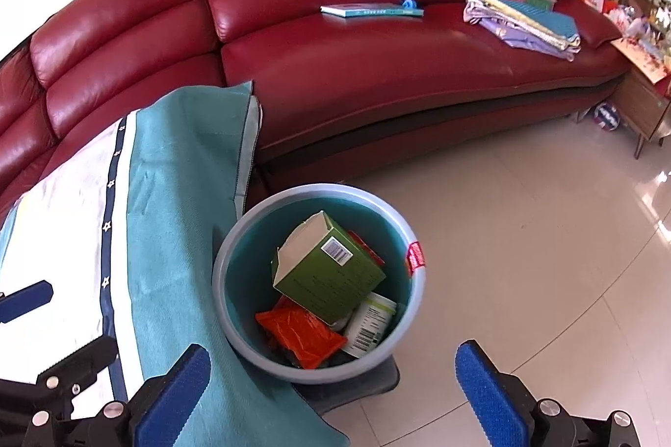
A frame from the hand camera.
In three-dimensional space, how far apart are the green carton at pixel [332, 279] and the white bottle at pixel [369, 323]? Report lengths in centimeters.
Around 8.9 centimeters
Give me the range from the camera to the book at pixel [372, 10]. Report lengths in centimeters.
Around 66.3 centimeters
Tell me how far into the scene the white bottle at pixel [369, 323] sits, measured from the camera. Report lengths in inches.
Around 15.2 inches
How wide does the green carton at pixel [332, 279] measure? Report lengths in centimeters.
Around 11.9 centimeters
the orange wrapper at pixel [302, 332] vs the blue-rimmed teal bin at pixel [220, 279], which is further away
The orange wrapper
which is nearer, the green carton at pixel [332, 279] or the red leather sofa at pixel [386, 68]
The green carton
